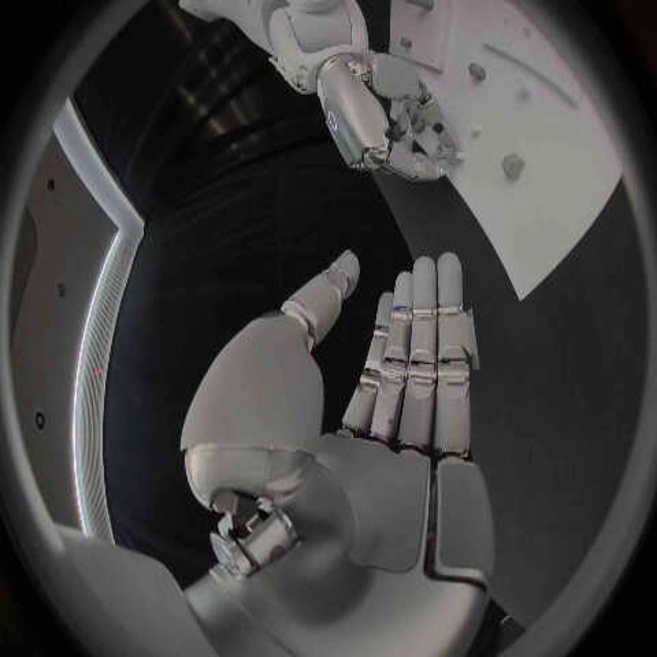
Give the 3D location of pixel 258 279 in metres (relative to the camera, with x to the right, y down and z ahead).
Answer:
(-0.333, -0.180, 0.805)

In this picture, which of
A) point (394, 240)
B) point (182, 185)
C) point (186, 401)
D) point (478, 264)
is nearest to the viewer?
point (478, 264)

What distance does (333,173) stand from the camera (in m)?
1.075

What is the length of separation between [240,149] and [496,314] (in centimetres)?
177.3

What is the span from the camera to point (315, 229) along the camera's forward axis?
0.891 m

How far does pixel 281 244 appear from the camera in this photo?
2.852 ft

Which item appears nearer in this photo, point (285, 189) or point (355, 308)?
point (355, 308)

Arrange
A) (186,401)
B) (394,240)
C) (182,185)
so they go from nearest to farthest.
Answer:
(186,401) → (394,240) → (182,185)

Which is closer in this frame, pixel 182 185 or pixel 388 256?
pixel 388 256

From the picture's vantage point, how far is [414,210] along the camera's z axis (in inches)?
13.08

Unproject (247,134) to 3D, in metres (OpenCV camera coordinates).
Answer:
(-0.667, -1.236, 1.087)

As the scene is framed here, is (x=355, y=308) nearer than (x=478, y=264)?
No

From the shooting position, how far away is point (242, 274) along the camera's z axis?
0.825 meters

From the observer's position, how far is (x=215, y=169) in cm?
116.9

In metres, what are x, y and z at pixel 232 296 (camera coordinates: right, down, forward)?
(-0.457, -0.122, 0.788)

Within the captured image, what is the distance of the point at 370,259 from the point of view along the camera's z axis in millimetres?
811

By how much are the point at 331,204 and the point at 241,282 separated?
587 millimetres

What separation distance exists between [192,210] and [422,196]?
1.591 m

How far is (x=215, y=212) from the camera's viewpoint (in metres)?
1.041

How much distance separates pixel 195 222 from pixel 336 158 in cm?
108.3

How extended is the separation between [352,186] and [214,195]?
3.423 ft

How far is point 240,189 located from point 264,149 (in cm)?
38.9

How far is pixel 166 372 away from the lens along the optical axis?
2.241ft
